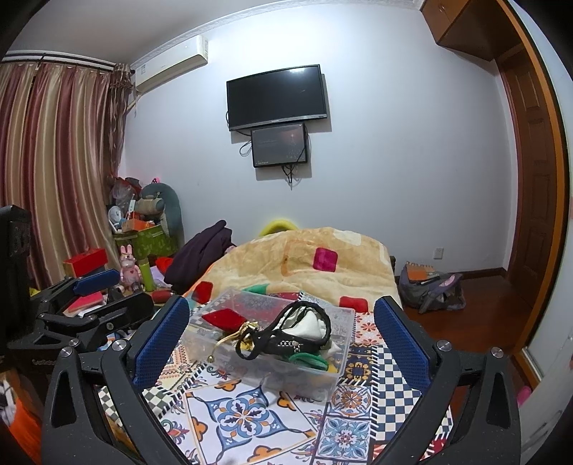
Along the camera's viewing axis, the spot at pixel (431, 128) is 1.215 meters out.
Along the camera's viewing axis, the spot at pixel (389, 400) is 0.231 meters out.
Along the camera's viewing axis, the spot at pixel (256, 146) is 1.496 meters out.
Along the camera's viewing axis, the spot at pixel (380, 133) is 1.335 meters out.
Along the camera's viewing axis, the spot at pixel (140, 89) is 1.577 meters out.
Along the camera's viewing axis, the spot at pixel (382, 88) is 1.226 meters out.
